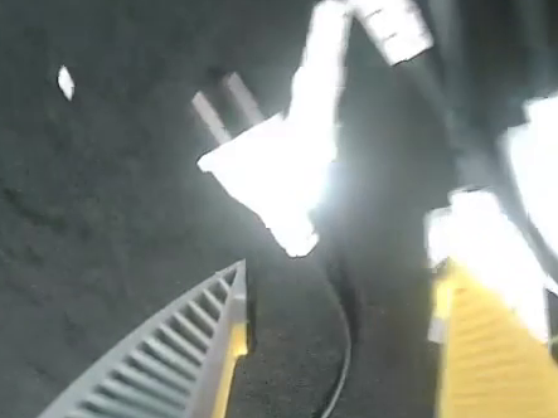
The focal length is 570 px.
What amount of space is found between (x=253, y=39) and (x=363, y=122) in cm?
3.9

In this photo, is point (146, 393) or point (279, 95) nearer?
point (146, 393)

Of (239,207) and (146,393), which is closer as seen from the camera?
(146,393)

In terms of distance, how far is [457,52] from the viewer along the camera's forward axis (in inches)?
6.14

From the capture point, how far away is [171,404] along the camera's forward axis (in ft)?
0.297

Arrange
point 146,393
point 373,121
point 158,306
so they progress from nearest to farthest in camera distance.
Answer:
point 146,393 < point 373,121 < point 158,306

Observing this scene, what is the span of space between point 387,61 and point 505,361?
93 mm

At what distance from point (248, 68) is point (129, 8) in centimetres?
3.7

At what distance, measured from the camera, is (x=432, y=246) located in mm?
178

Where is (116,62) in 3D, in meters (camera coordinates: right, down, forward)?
(-0.047, -0.042, 0.169)

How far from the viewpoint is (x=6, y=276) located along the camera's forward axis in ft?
0.656

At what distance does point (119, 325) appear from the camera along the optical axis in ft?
0.665

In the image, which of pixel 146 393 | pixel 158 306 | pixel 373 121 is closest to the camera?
pixel 146 393

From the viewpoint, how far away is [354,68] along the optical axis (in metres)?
0.161

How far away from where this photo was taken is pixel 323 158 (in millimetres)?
172

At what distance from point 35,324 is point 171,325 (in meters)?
0.118

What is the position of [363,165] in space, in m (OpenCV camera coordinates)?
(0.026, -0.013, 0.172)

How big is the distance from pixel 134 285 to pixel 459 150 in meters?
0.114

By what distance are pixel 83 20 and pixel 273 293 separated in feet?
0.332

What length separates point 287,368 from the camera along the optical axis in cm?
20.3

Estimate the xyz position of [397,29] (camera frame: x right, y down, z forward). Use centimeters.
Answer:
(3.3, -4.9, 15.6)

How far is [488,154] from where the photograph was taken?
16.4 centimetres
